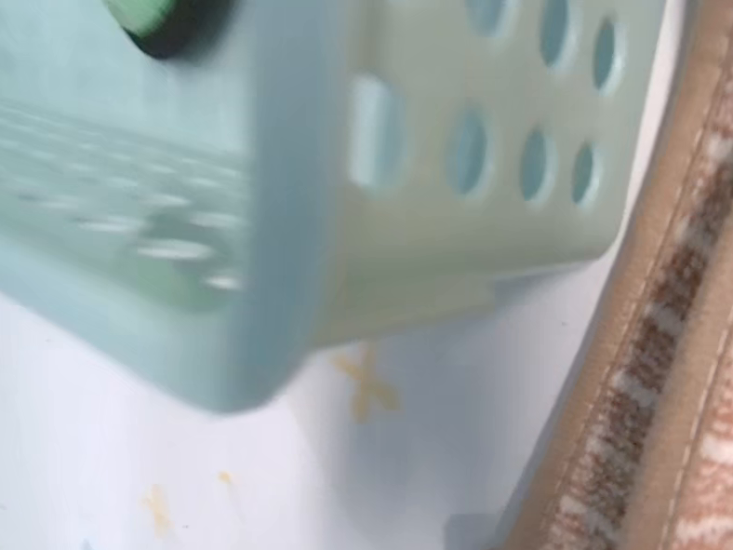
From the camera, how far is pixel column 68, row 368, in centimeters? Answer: 29.9 centimetres
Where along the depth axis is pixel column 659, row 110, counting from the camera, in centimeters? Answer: 10.2 centimetres
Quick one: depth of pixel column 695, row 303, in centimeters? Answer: 9.4 centimetres
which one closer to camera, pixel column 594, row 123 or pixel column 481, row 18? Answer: Pixel column 481, row 18
